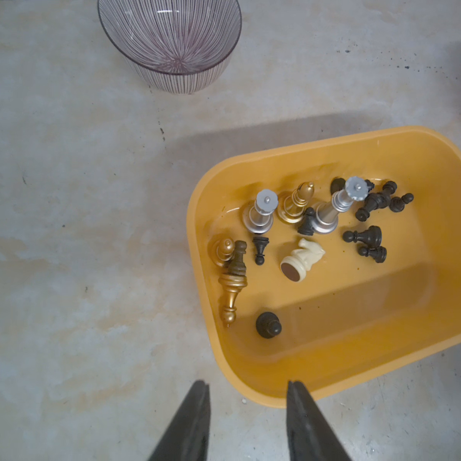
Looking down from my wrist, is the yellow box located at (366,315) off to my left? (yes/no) No
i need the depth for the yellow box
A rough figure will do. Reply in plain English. The estimated depth of the yellow box from the camera is 24 centimetres.
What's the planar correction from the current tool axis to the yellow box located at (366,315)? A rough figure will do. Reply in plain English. To line the gripper up with the yellow box located at (366,315) in its own frame, it should move 12 centimetres to the right and 8 centimetres down.
